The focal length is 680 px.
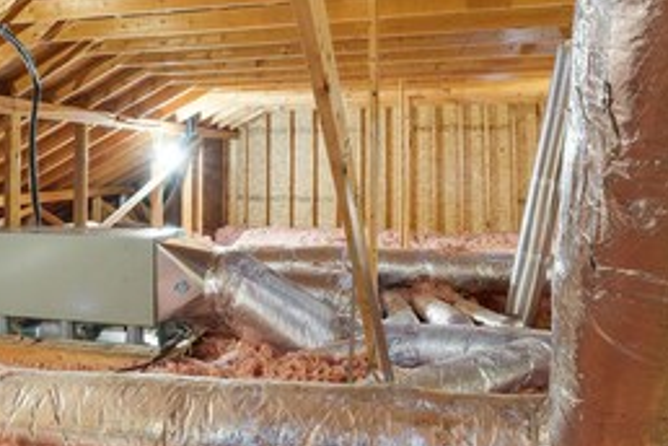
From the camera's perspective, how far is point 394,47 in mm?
4648

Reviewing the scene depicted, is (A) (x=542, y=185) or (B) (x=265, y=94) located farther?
(B) (x=265, y=94)

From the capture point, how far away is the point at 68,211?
7.05 m

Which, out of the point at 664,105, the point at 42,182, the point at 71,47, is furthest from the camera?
the point at 42,182

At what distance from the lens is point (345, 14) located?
11.2 feet

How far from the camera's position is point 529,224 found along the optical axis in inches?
143

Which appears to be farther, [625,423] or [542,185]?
[542,185]

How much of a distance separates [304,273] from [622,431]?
269cm

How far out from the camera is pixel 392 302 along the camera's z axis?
3861 mm

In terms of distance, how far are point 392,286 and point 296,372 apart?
1.70 meters

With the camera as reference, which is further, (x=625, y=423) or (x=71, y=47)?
(x=71, y=47)

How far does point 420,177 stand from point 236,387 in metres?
6.72

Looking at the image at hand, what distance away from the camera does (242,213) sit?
8698mm

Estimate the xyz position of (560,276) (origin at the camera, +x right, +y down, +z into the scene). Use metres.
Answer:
(0.34, 0.07, 1.14)

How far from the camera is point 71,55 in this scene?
13.4 feet

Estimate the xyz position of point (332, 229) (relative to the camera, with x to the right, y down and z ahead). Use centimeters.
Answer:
(-9, 3, 850)

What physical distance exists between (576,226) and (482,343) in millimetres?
1895

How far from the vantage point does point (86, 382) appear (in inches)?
68.3

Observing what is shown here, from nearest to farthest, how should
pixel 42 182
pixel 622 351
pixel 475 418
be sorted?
pixel 622 351
pixel 475 418
pixel 42 182

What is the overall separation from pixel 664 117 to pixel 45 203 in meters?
6.64

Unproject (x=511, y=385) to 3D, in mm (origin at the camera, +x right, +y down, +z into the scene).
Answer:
(566, 526, 2485)

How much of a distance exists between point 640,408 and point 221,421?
0.90m

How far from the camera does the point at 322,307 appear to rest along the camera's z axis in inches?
118
